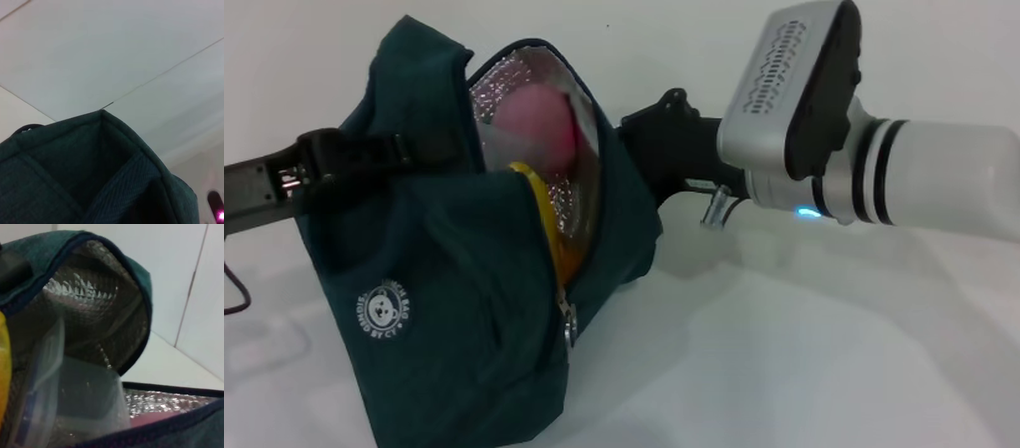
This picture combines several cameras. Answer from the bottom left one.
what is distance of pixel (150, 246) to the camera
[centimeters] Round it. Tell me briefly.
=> Pixel (150, 246) sits 67 cm from the camera.
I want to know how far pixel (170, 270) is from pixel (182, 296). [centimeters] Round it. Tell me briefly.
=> distance from pixel (170, 270) to pixel (182, 296) is roughly 6 cm
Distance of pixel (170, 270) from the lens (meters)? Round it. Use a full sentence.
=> In this image, the depth of pixel (170, 270) is roughly 0.62 m.
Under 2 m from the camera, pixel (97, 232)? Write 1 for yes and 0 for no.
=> 1
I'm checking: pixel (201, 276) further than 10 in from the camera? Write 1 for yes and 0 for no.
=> 1
